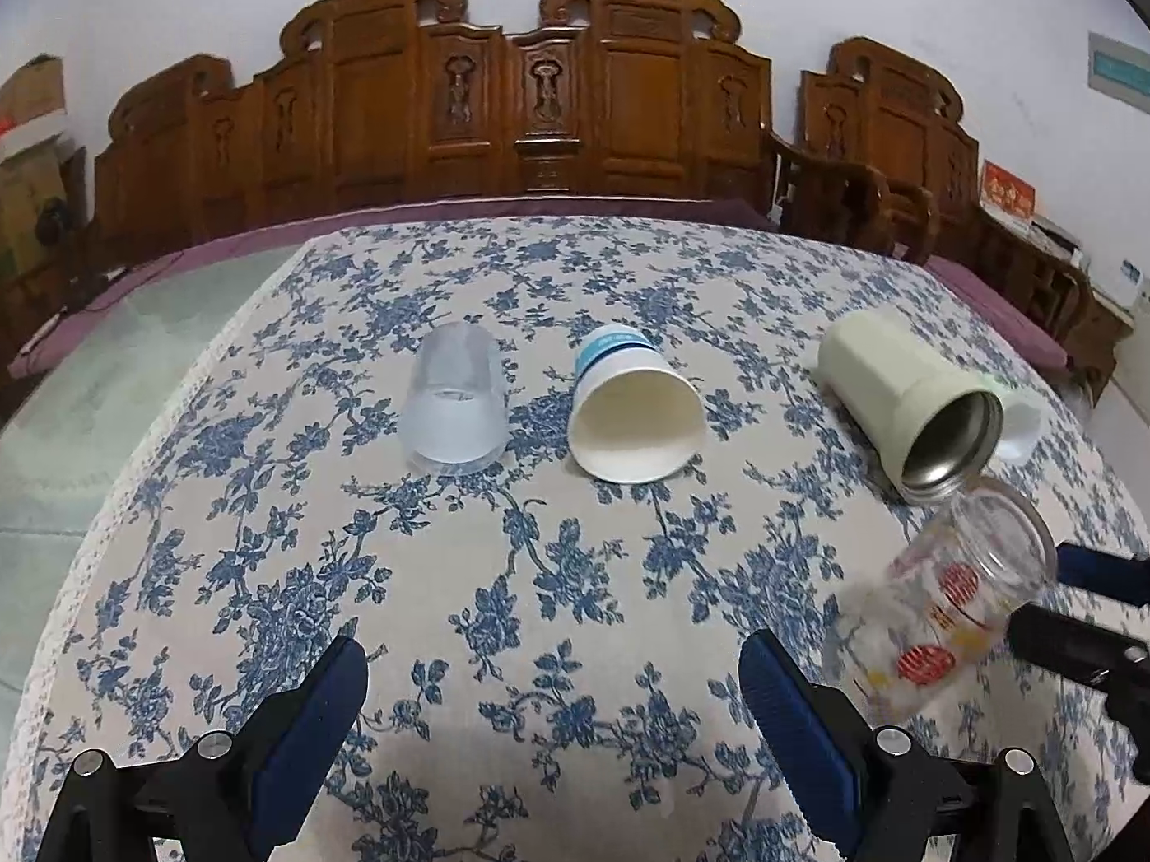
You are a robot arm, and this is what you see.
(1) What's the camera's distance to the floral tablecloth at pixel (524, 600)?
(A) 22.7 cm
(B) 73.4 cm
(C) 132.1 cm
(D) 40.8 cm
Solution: A
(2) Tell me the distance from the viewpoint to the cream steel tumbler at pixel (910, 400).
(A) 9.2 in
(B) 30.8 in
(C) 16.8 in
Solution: A
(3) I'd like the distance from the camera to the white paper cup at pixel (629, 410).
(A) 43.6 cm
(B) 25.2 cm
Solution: B
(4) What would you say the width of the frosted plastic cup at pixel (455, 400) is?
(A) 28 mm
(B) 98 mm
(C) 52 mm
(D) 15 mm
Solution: C
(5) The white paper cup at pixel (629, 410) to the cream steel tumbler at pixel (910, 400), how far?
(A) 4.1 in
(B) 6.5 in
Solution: B
